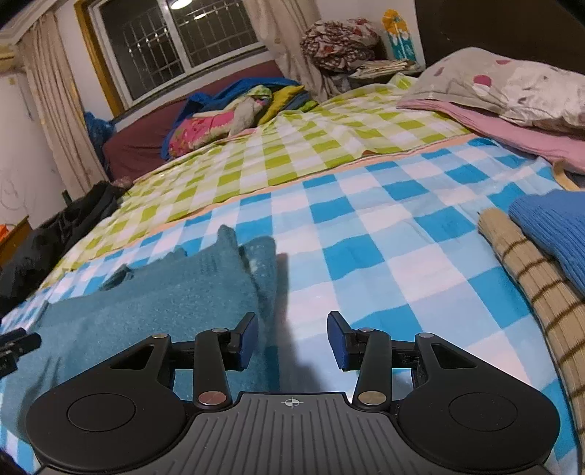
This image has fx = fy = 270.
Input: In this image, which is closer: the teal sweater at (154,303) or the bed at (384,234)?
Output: the teal sweater
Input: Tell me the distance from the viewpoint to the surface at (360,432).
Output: 1.8 inches
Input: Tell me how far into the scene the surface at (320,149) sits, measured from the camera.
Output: 21.6 inches
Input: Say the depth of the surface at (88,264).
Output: 19.4 inches
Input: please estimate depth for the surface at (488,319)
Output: 6.2 inches
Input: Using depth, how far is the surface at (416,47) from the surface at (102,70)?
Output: 93.5 inches
